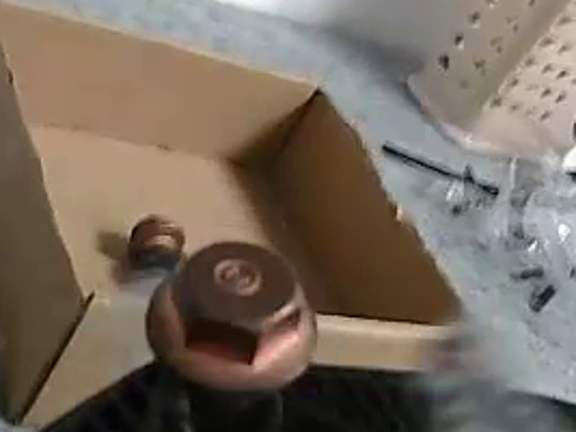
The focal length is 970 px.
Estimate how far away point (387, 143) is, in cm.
50.2
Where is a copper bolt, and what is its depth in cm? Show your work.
Location: (231, 318)
Endpoints: (147, 316), (313, 316)
Apparent size = 313 - 147 = 166 px
Real size ≈ 2.1 cm
Distance = focal length × real size / apparent size = 970 × 2.1 / 166 = 12.3 cm
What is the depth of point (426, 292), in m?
0.334
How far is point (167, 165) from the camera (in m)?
0.383
